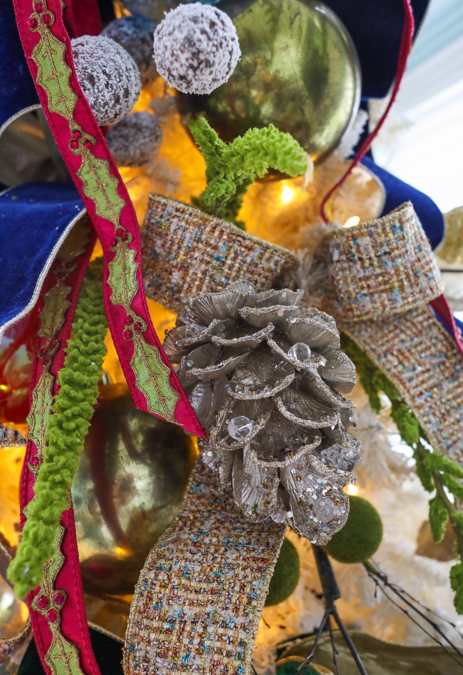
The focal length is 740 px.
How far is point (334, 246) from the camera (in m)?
0.40
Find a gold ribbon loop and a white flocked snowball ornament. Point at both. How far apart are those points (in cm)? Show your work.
Gold ribbon loop: at (380, 268), depth: about 39.7 cm
White flocked snowball ornament: at (106, 77), depth: about 36.2 cm
Offset in the image plane: about 16.6 cm
Depth offset = 39.7 - 36.2 = 3.5 cm
Straight-line distance = sqrt(offset in the image plane^2 + depth offset^2) = sqrt(16.6^2 + 3.5^2) = 17.0 cm
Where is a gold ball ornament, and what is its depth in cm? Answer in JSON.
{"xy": [126, 489], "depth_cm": 38.6}
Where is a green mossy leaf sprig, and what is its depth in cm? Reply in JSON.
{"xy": [64, 434], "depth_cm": 33.8}
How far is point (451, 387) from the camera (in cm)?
41.4
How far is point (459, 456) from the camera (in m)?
0.41
